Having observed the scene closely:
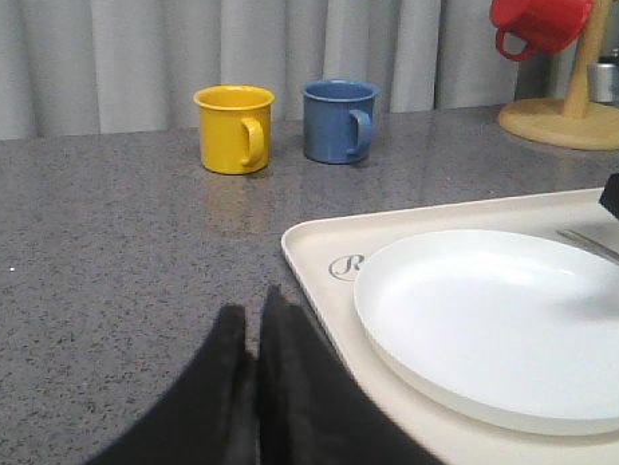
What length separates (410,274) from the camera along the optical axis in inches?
17.82

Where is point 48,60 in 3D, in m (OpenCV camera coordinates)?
(-0.281, -0.185, 0.687)

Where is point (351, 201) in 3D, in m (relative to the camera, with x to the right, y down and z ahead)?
(0.037, -0.027, 0.577)

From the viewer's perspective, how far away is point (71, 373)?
1.181ft

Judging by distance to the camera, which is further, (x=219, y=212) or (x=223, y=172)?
(x=223, y=172)

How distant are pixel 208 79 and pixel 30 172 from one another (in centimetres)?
23.1

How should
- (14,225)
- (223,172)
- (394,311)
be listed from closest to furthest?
1. (394,311)
2. (14,225)
3. (223,172)

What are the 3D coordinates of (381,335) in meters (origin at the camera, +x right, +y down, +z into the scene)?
(0.042, 0.060, 0.392)

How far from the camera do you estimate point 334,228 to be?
512mm

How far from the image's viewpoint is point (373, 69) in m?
0.793

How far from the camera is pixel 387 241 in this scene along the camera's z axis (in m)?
0.504

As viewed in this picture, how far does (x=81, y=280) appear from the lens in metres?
0.446

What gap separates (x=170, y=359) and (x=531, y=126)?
519 mm

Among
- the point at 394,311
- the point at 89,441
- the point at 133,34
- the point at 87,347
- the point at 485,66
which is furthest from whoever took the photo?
the point at 485,66

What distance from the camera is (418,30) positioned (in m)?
0.774

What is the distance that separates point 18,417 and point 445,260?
28.8cm

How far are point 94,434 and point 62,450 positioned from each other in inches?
0.64

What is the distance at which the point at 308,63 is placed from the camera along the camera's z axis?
0.772 meters

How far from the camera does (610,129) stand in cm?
73.1

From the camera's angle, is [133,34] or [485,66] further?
[485,66]

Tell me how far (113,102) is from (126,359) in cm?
41.5

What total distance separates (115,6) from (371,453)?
2.218 feet
